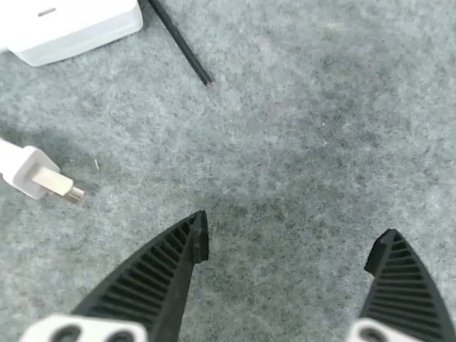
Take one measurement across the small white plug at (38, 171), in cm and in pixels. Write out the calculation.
True span ≈ 1.5 cm
Edge pixels: (25, 193), (48, 157)
Span in the image = √((48 − 25)² + (193 − 157)²) = 43 px
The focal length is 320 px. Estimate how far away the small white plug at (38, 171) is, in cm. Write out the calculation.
Distance from the camera = focal length × true span ÷ span in the image = 320 × 1.5 ÷ 43 = 11.2 cm
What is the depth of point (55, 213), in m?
0.13
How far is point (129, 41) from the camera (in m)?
0.14
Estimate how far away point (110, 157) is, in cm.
13.3
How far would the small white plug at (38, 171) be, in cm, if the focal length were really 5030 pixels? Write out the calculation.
Distance from the camera = focal length × true span ÷ span in the image = 5030 × 1.5 ÷ 43 = 175.5 cm
